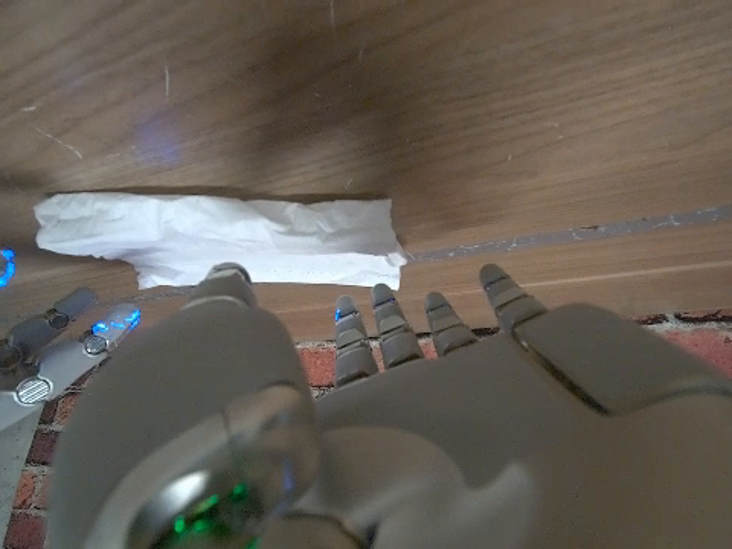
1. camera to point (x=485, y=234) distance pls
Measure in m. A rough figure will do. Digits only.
0.24
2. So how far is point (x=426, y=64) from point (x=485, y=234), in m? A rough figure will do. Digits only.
0.14
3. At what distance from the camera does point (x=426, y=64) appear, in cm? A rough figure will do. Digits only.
12
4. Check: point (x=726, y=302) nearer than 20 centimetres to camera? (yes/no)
No
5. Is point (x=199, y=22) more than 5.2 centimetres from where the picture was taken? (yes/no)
Yes
